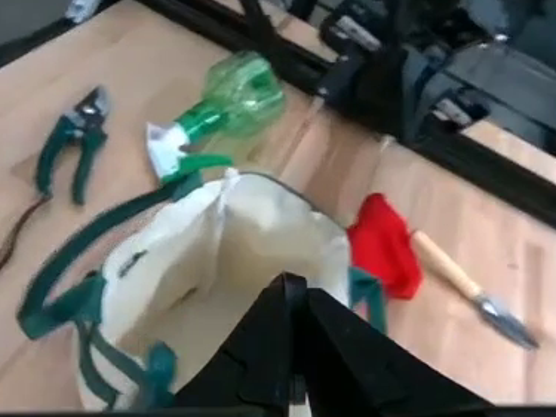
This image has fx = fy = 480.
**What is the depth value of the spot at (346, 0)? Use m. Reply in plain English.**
The distance between the lens and the spot at (346, 0) is 0.423 metres.

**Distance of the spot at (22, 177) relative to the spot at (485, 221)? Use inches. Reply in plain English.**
In the real scene, the spot at (485, 221) and the spot at (22, 177) are separated by 21.6 inches, point to point.

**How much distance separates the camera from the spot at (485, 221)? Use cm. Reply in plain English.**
The z-distance from the camera to the spot at (485, 221) is 63.8 centimetres.

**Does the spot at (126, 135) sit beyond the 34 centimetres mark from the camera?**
Yes

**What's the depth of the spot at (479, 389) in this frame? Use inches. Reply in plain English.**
The z-distance from the camera to the spot at (479, 389) is 18.2 inches.

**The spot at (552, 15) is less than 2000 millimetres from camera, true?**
No

